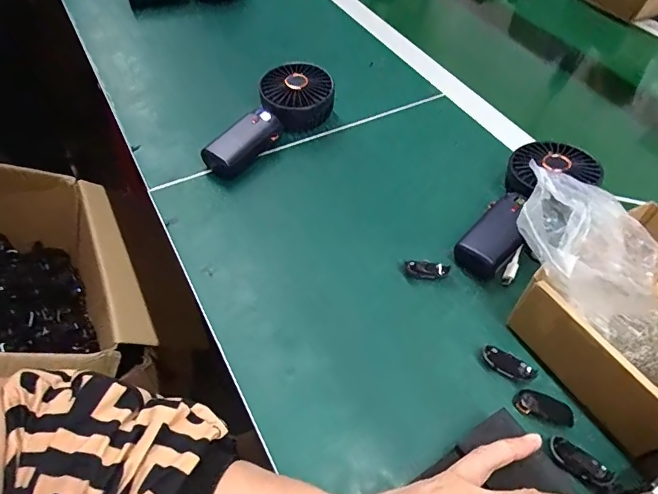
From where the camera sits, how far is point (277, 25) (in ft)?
3.48

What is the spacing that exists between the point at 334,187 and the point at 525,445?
30.8 centimetres

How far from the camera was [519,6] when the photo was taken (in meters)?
1.01

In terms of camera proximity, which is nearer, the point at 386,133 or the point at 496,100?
the point at 386,133

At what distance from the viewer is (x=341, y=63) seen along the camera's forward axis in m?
0.69

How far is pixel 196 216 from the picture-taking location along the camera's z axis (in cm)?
46.5

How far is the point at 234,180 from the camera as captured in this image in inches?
20.13

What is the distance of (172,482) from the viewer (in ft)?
0.81

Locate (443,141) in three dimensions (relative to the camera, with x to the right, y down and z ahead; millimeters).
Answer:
(152, -140, 591)

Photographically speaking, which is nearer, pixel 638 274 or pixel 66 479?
pixel 66 479

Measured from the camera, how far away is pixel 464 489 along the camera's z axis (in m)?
0.26

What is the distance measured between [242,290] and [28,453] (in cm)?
19.3

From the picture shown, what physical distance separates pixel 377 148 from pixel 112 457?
42.9 cm

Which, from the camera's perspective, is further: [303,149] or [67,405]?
[303,149]

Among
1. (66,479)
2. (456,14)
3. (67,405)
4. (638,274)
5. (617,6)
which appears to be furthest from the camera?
(456,14)

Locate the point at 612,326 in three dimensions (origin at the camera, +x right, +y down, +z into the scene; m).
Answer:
(0.233, 0.066, 0.369)

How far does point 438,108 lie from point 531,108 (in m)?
0.91

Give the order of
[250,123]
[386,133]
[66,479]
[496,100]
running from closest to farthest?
[66,479]
[250,123]
[386,133]
[496,100]

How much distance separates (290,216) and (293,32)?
0.83 m

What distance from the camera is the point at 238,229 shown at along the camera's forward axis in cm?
45.8

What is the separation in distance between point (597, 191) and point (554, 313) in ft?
0.39

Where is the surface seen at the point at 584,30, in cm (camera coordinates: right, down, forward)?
(57.4, -48.7, 100.7)

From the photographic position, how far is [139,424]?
27.2 cm
